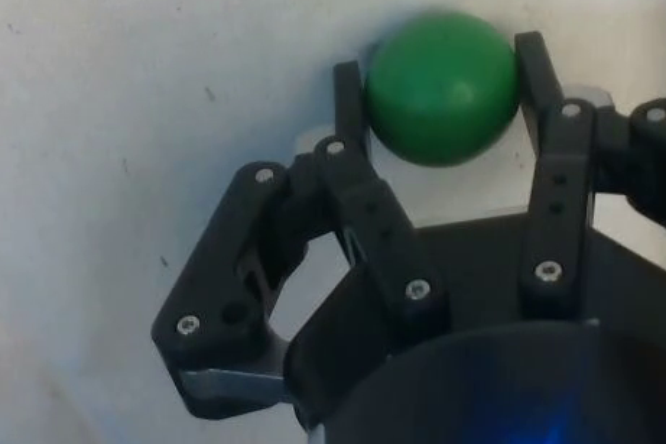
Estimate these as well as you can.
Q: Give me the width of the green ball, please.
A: That'd be about 0.042 metres.
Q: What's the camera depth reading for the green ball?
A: 0.228 metres.
